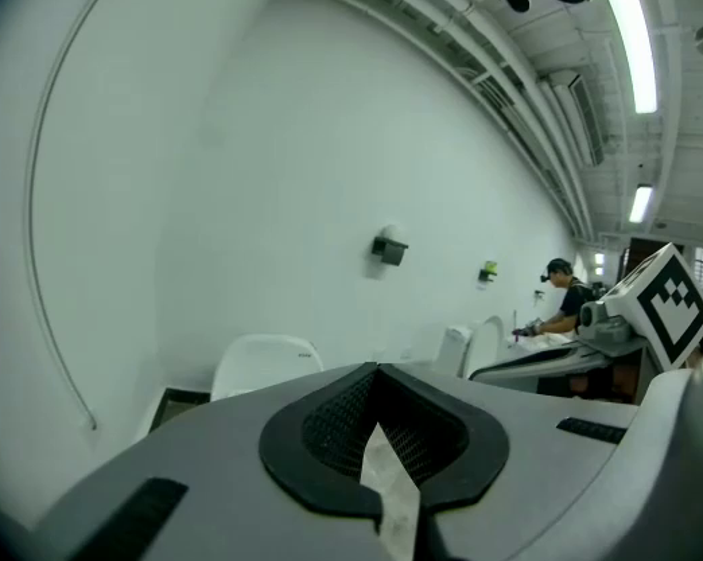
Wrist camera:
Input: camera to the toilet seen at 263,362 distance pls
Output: Its depth is about 70 cm.
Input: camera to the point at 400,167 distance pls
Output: Its depth is about 107 cm.
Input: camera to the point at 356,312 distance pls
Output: Its depth is about 119 cm.
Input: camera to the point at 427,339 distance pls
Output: Its depth is about 151 cm.
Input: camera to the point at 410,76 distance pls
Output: Its depth is about 92 cm.
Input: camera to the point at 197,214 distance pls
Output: Its depth is about 76 cm.
